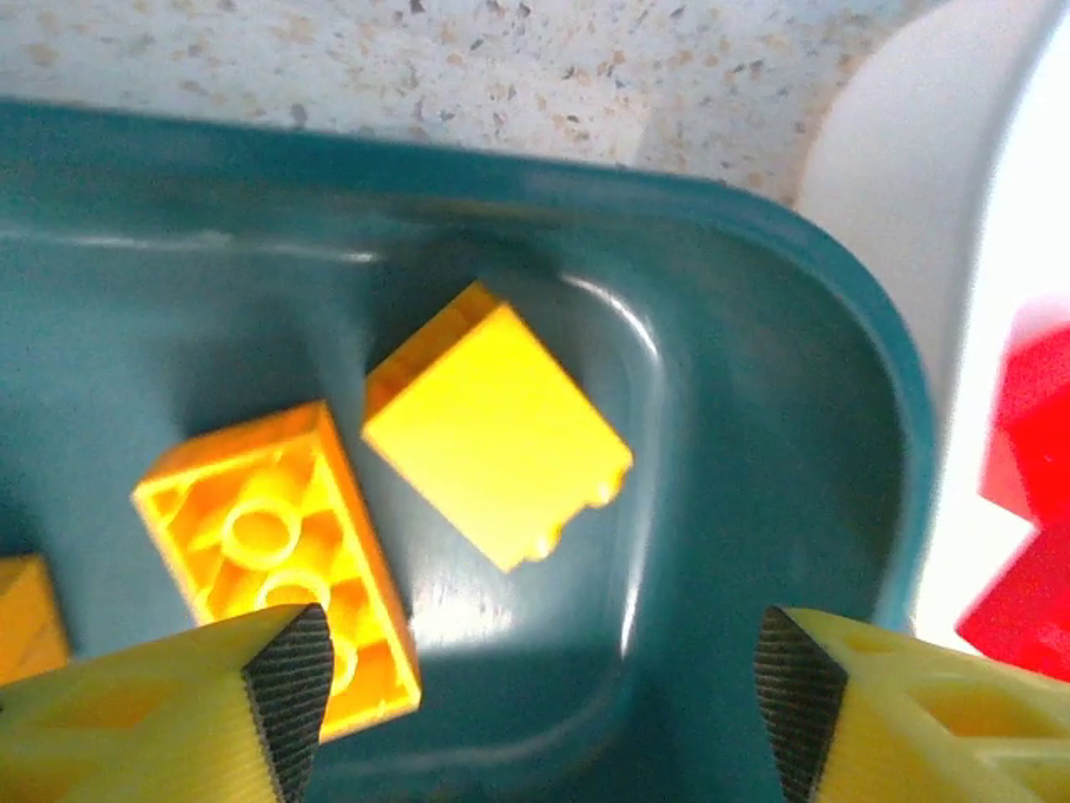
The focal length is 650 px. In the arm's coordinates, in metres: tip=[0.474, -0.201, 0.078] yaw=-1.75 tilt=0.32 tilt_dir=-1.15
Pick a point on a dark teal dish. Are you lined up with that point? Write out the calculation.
Dark teal dish: at (769, 402)
Spot straight below the gripper: (504, 545)
Error right in the image ≈ 0.049 m
Error up in the image ≈ 0.024 m
Image right, in the arm's axes = (cos(yaw), sin(yaw)) = (cos(-1.75), sin(-1.75)) = (-0.178, -0.984)
Image up, in the arm's axes = (-sin(yaw), cos(yaw)) = (0.984, -0.178)
Move = error right × image right + error up × image up = 0.049 × (-0.178, -0.984) + 0.024 × (0.984, -0.178) = (0.015, -0.052) m
New position = tip + move = (0.474, -0.201) + (0.015, -0.052) = (0.489, -0.253) m
Distance to move = √(0.015² + (-0.052)²) = 0.054 m
Lined up (within 0.02 m)? 0.054 ≥ 0.02, so no
